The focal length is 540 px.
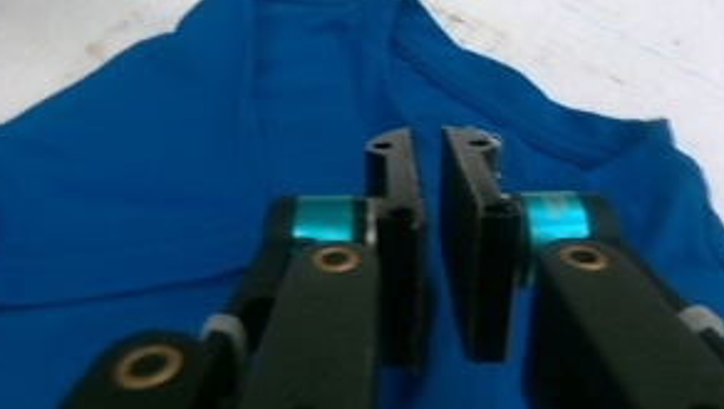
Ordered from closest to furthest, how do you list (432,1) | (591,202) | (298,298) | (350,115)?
(298,298)
(591,202)
(350,115)
(432,1)

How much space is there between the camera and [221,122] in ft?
0.720

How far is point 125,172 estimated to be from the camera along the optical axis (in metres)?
0.211

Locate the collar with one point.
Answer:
(380, 3)

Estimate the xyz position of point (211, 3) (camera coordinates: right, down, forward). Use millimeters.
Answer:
(-66, -89, 234)

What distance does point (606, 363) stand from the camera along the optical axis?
5.5 cm

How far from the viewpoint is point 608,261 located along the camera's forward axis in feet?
0.236

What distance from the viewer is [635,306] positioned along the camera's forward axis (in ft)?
0.207

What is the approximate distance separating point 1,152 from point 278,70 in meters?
0.113

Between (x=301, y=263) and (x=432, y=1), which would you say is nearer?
(x=301, y=263)

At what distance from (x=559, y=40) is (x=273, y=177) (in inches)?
5.64

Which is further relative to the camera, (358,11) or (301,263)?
(358,11)

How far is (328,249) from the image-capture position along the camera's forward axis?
0.252ft

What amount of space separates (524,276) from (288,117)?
0.154 m

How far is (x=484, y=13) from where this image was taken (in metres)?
0.251

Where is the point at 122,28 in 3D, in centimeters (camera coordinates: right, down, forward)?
(-11.4, -8.4, 25.4)

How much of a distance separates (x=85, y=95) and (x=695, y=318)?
0.226 metres

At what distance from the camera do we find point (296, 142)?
0.716ft
